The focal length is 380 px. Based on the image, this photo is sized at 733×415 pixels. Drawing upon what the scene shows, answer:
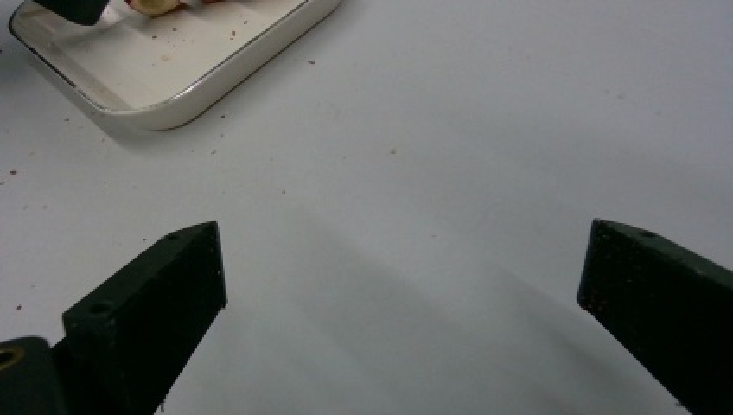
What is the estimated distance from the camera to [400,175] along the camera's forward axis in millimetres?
145

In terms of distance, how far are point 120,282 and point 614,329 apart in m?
0.10

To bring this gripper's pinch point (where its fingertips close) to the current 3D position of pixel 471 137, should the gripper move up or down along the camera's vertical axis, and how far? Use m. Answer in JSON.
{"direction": "up", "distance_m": 0.034}

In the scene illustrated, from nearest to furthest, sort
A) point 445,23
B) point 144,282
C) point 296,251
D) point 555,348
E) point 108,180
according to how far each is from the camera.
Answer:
point 144,282, point 555,348, point 296,251, point 108,180, point 445,23

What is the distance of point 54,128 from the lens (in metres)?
0.18

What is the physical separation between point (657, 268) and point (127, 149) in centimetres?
19.5

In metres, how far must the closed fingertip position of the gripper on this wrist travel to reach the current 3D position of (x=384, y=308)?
0.03

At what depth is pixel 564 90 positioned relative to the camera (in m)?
0.16

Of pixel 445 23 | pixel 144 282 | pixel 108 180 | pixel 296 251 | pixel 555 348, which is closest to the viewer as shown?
pixel 144 282

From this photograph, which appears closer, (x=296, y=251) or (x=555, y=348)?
(x=555, y=348)

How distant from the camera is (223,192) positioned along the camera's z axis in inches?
5.93

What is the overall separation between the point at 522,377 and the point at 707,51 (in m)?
0.16

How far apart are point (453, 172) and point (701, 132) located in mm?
93

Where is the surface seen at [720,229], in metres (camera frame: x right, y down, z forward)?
(0.114, 0.007, 0.120)

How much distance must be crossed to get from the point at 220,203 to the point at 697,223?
0.551ft

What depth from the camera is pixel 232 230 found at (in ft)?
0.46

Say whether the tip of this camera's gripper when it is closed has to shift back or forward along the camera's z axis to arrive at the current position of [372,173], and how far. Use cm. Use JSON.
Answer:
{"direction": "forward", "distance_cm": 3.5}

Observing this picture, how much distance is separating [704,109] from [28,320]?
262mm

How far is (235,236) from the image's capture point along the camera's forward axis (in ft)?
0.46

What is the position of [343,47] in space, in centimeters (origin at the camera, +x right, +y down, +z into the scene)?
(-1.1, -8.0, 18.9)

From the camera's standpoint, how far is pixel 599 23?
6.97 inches

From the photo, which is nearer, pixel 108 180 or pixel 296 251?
pixel 296 251

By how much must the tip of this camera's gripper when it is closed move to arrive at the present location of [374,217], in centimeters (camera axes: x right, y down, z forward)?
(-0.6, -0.3, 2.5)

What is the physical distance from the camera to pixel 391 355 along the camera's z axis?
112mm

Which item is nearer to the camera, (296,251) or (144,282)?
(144,282)

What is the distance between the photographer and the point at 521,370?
0.11 metres

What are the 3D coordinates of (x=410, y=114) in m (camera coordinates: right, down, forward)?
(0.019, -0.039, 0.161)
